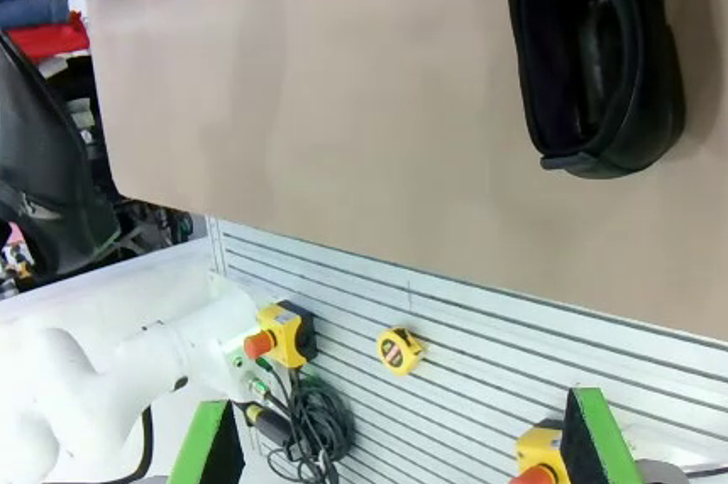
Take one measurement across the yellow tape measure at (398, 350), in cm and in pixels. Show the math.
Real size ≈ 5.9 cm
Edges: (382, 333), (414, 366)
Size in the image = sqrt((414 - 382)^2 + (366 - 333)^2) = 46 px
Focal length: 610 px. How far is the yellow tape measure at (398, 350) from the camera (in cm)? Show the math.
Depth = focal length * real size / size in the image = 610 * 5.9 / 46 = 78.2 cm
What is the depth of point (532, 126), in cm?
29.1
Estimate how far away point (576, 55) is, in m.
0.318
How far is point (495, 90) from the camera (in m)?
0.412
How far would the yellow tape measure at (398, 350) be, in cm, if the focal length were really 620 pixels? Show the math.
Depth = focal length * real size / size in the image = 620 * 5.9 / 46 = 79.5 cm
